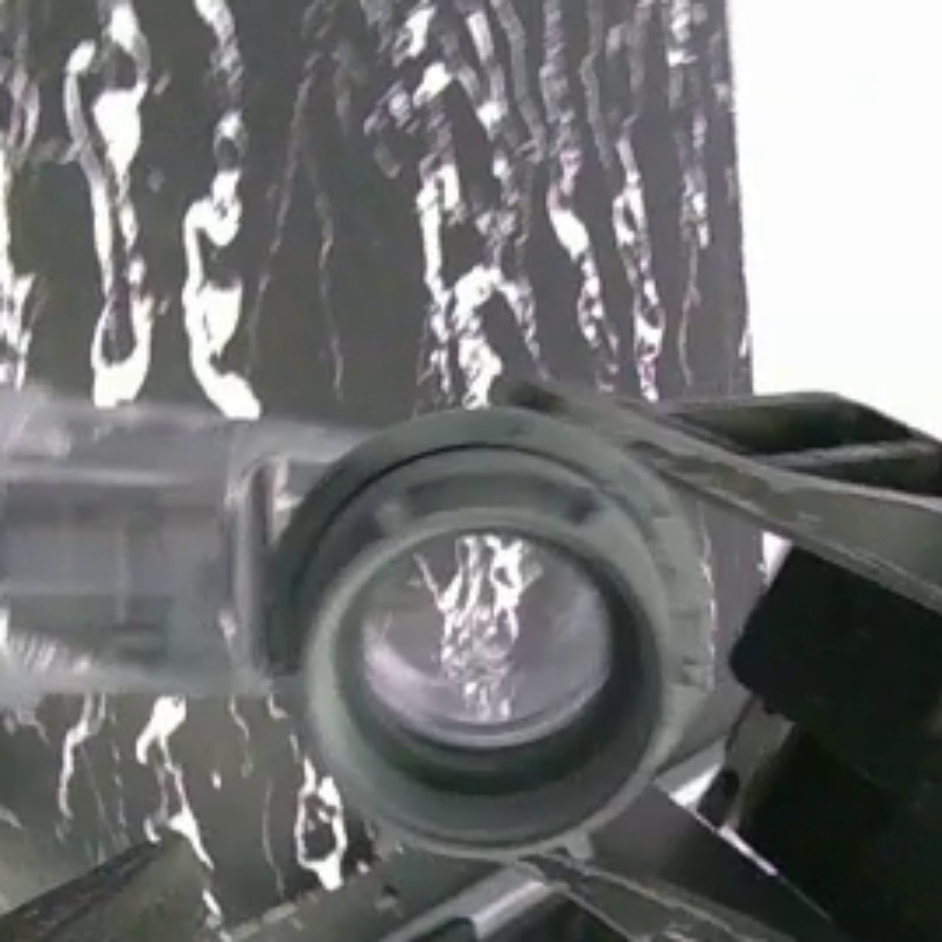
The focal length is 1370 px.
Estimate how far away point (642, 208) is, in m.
0.654
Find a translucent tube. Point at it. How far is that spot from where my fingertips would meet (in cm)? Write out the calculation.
Where the fingertips would meet: at (586, 856), depth ≈ 14.9 cm
Translucent tube: at (82, 544), depth ≈ 21.4 cm
Ahead = object depth − fingertip depth = 21.4 − 14.9 = 6.5 cm
Right of the fingertips ≈ -8.0 cm
Down from the fingertips ≈ -4.0 cm
Total distance = √(ahead² + right² + down²) = √(6.5² + (-8.0)² + (-4.0)²) = 11.1 cm
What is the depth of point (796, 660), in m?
0.268
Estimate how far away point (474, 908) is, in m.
0.569
